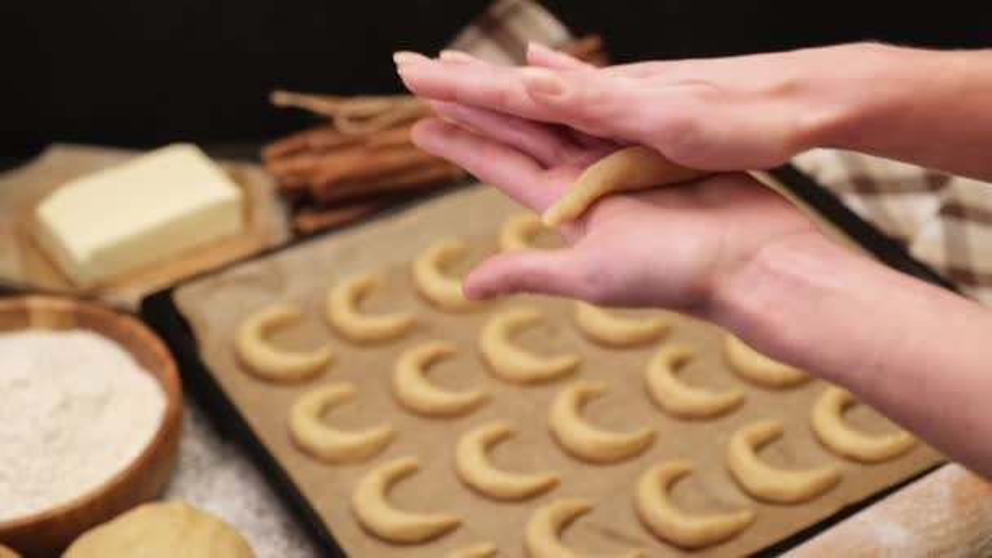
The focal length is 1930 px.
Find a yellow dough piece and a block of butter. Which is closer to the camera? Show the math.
Yellow dough piece: at (617, 180), depth ≈ 73.2 cm
Block of butter: at (137, 214), depth ≈ 100.2 cm
Compare the depths: 73.2 < 100.2
Answer: yellow dough piece
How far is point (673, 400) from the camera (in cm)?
90.5
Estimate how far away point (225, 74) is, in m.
1.10
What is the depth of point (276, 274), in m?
0.98
